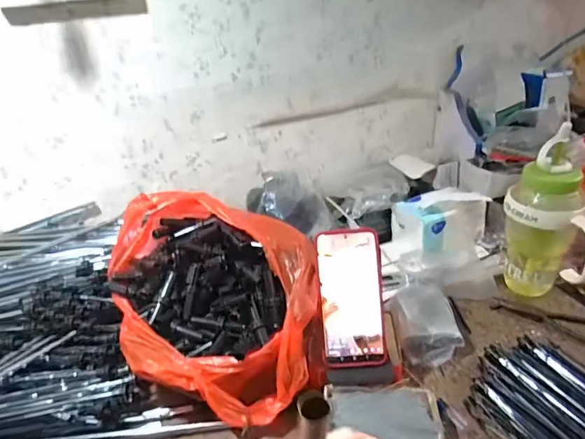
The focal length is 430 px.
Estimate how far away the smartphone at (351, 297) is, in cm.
51.8
